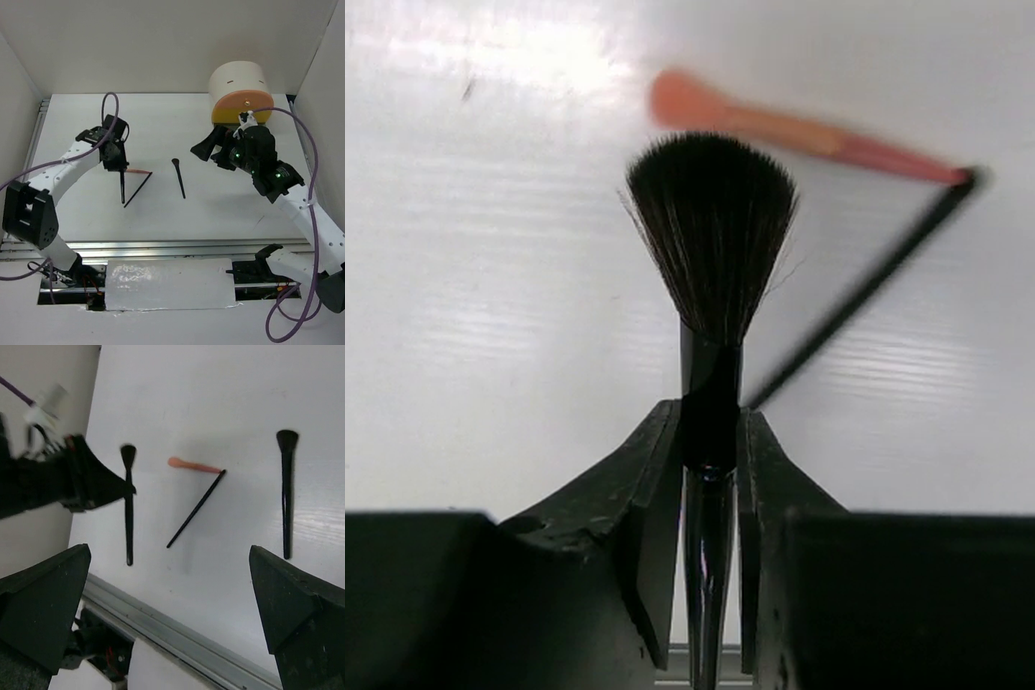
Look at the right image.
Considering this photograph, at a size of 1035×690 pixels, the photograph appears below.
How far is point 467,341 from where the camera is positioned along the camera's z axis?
248 mm

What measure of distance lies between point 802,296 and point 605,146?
96 millimetres

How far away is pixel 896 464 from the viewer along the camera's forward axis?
279mm

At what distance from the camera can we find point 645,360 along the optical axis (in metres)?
0.25

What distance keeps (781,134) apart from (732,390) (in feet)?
0.41

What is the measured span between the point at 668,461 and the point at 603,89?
6.00 inches

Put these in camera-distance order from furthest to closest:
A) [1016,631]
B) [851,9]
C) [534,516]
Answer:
[851,9], [534,516], [1016,631]

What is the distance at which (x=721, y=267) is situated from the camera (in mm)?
110

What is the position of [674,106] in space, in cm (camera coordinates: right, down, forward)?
(-0.5, -8.4, 21.0)

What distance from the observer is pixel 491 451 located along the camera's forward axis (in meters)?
0.27

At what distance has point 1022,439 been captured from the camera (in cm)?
27.4

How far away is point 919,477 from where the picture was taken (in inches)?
11.11

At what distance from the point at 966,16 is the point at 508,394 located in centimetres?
22.9

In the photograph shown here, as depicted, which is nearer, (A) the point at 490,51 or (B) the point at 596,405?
(A) the point at 490,51

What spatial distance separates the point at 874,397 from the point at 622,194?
141 mm

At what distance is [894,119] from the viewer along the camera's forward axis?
21.3cm

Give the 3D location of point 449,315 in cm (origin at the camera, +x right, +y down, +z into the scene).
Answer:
(-9.6, -1.2, 24.3)

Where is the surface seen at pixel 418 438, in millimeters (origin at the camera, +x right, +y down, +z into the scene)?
(-119, 41, 267)

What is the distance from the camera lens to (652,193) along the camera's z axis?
0.11 metres

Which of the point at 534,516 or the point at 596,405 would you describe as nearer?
the point at 534,516

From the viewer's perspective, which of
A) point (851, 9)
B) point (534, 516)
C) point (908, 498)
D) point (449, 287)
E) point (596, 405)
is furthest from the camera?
point (908, 498)

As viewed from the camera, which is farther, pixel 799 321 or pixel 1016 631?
pixel 799 321

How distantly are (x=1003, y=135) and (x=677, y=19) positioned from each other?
0.13 m
